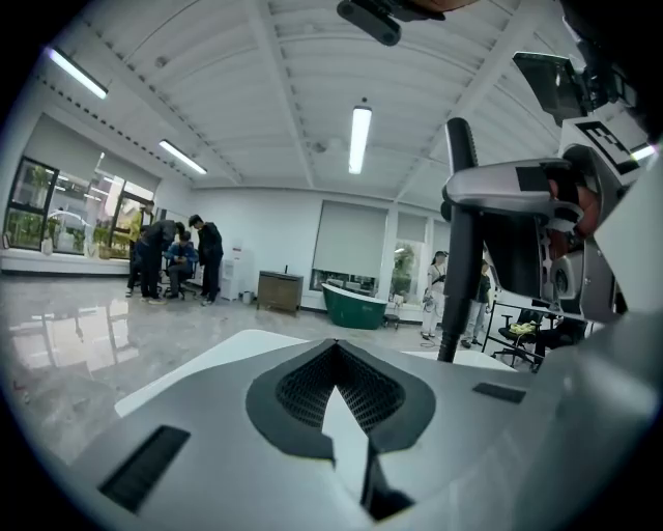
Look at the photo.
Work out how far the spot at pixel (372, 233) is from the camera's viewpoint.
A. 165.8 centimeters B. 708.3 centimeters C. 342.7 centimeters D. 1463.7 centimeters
C
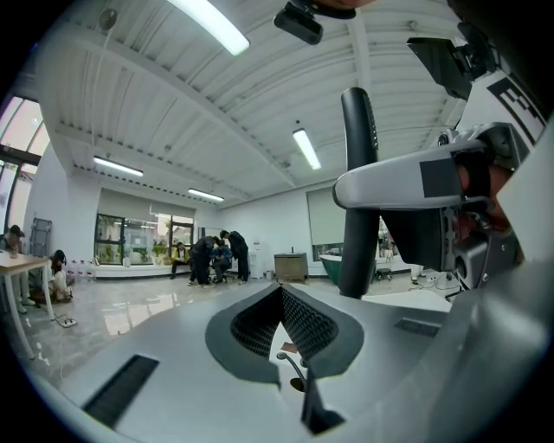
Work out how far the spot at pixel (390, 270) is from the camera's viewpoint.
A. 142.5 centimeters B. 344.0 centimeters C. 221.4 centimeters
C
